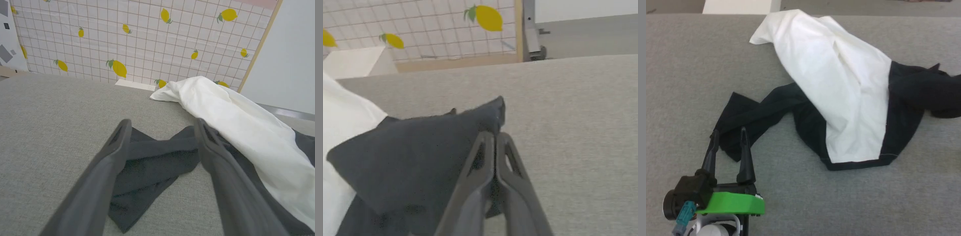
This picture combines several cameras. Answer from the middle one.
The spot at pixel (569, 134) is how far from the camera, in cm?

About 24.1 cm.

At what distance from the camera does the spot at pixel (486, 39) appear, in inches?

About 32.2 in.

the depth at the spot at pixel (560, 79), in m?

About 0.308 m.

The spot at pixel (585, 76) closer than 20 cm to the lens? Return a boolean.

False

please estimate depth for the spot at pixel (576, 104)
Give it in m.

About 0.271 m.

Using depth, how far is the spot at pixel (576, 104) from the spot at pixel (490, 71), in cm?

About 12.9 cm.

